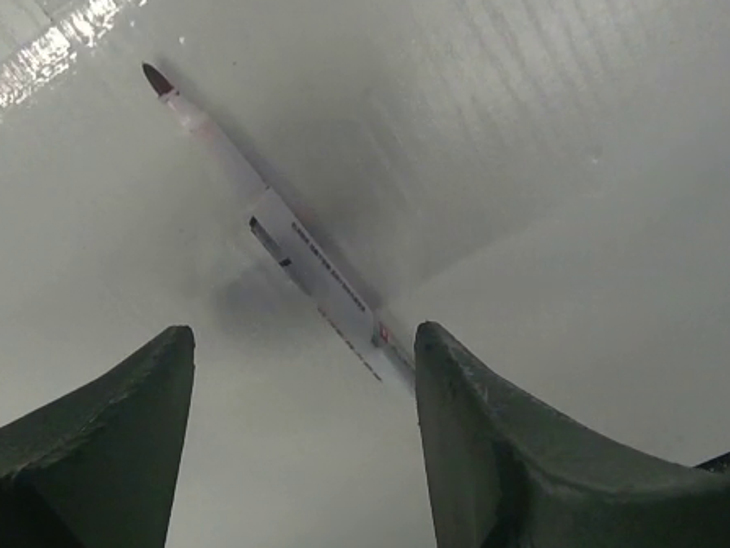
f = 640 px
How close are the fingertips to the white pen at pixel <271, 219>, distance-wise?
2.8cm
